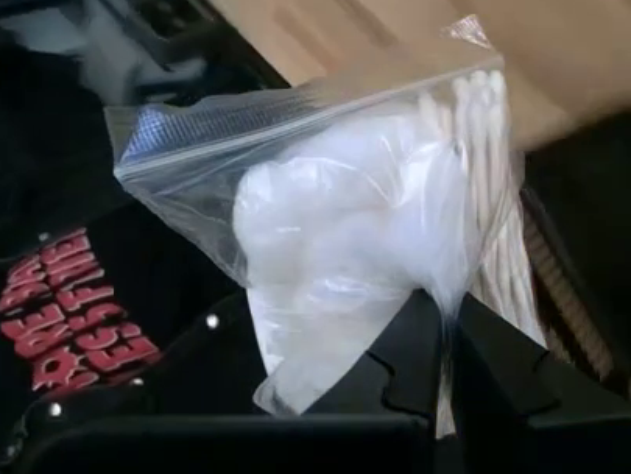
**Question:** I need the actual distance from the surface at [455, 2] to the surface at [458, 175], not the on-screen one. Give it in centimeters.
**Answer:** 15.8

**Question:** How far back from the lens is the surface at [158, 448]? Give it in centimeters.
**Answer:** 3.7

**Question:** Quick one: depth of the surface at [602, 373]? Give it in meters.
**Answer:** 0.242

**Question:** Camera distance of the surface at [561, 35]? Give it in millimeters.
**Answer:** 201

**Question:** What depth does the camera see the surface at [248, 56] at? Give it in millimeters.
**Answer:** 382

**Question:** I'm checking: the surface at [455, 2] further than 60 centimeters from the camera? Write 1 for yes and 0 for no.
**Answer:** 0

